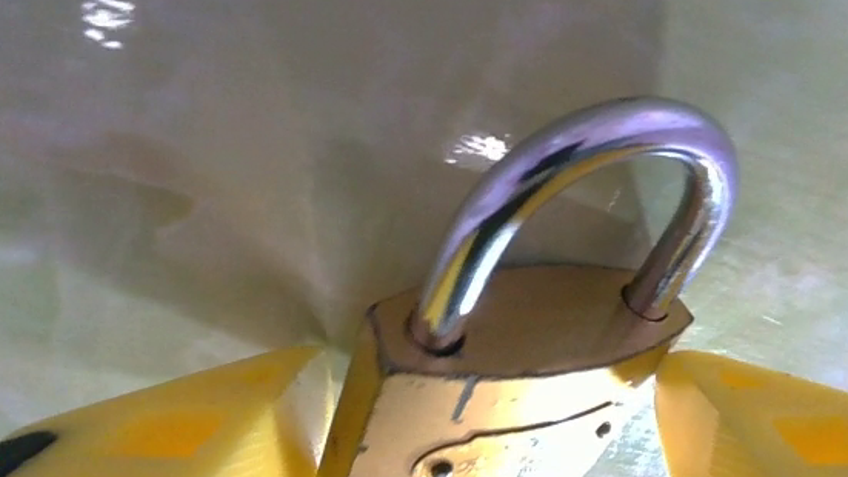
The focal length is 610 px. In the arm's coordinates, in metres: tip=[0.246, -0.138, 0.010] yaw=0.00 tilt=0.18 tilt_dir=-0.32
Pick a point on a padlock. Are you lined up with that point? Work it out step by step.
Padlock: at (502, 397)
Spot straight below the gripper: (493, 337)
Offset right in the image ≈ -0.002 m
Offset up in the image ≈ 0.010 m, after correcting for the viewing angle (in raw pixels, the point is below the landing spot)
Image right, in the arm's axes = (cos(yaw), sin(yaw)) = (cos(0.00), sin(0.00)) = (1.000, 0.000)
Image up, in the arm's axes = (-sin(yaw), cos(yaw)) = (0.000, 1.000)
Move = offset right × image right + offset up × image up = -0.002 × (1.000, 0.000) + 0.010 × (0.000, 1.000) = (-0.002, 0.010) m
New position = tip + move = (0.246, -0.138) + (-0.002, 0.010) = (0.244, -0.128) m
Length of the move = √((-0.002)² + 0.010²) = 0.010 m
Lined up (within 0.02 m)? 0.010 < 0.02, so yes
